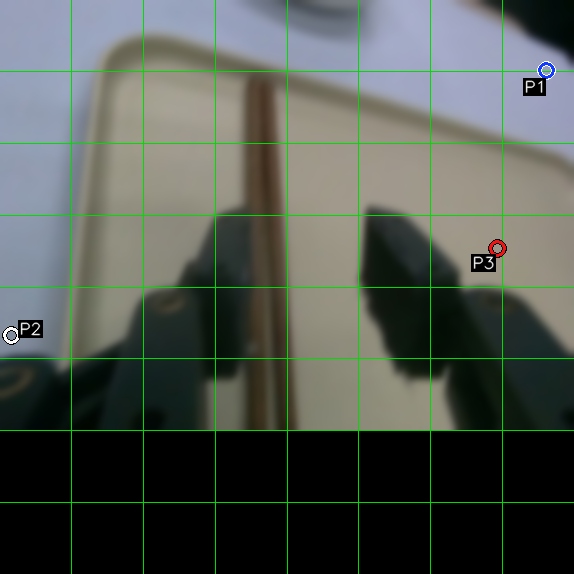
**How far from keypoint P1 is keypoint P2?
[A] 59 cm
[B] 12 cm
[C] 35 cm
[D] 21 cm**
[A] 59 cm

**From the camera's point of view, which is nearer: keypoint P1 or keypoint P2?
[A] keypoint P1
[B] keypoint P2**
[B] keypoint P2

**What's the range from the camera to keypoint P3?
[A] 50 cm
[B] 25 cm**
[B] 25 cm

